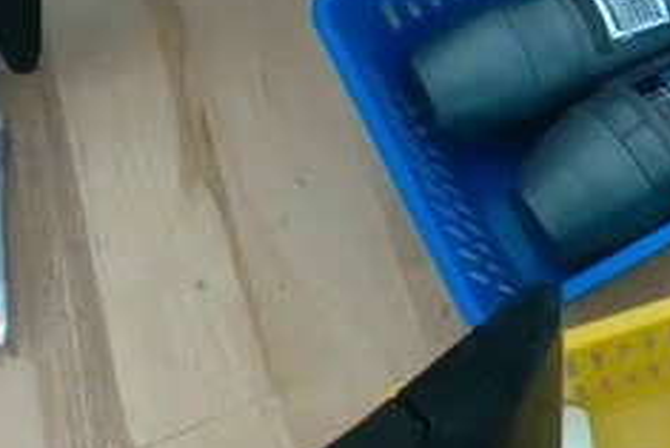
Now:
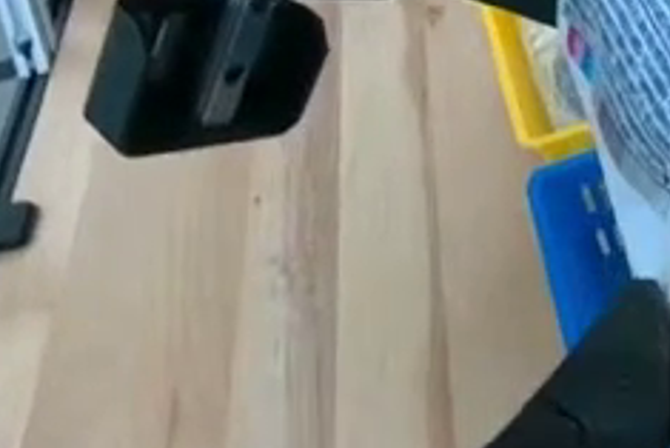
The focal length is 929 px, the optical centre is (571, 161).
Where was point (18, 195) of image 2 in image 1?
out of view
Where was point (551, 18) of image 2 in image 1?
moved
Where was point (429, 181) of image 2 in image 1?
out of view
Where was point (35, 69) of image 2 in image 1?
out of view
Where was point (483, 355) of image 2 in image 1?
out of view
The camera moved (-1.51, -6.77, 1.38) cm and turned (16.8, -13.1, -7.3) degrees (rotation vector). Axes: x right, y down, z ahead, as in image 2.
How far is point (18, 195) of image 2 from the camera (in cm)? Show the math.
In image 1: out of view, so can't triangulate
Depth ≈ 48.0 cm
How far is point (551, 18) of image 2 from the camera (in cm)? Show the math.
In image 1: it moved, so can't triangulate
Depth ≈ 17.3 cm
